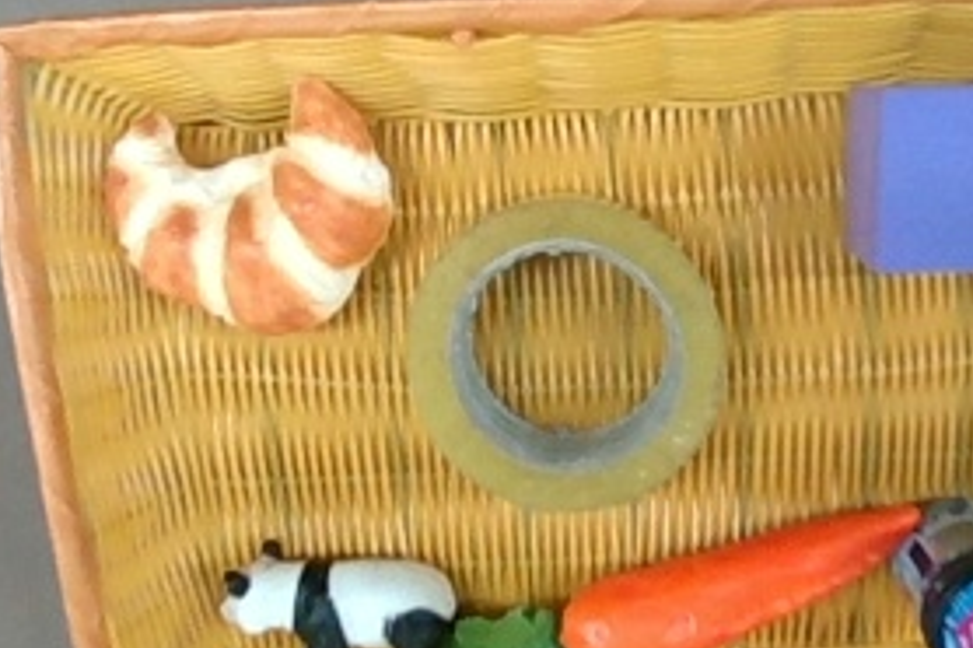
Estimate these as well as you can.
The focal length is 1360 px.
Input: Would moving the orange-and-white striped croissant toy seen at column 260, row 239 leftward in the camera view bring it horizontally closer to the tape?
Output: no
Input: From the camera's view, which side of the orange-and-white striped croissant toy seen at column 260, row 239 should I push, left or right, to slide it away from the tape?
Output: right
Input: Reading the photo as a north-up map, which of the little black-and-white panda-looking toy seen at column 344, row 607 or the orange-and-white striped croissant toy seen at column 260, row 239 would you reach first when walking in from its southern edge?
Output: the little black-and-white panda-looking toy
